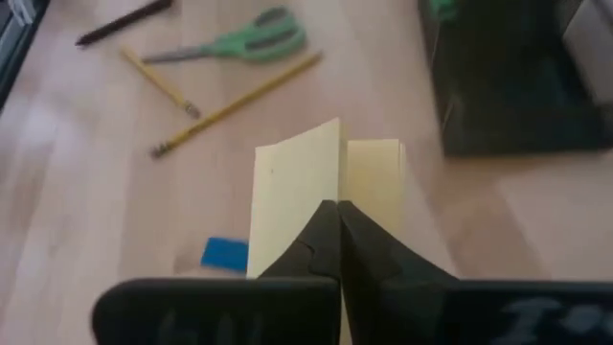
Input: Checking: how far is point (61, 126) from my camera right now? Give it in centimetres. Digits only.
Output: 33.4
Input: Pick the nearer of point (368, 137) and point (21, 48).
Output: point (368, 137)
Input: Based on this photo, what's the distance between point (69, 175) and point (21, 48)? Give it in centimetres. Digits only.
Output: 28.3
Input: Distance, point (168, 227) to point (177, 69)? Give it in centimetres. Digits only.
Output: 18.6
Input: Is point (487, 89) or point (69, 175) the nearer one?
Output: point (487, 89)
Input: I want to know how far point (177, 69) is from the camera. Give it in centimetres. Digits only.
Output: 34.2
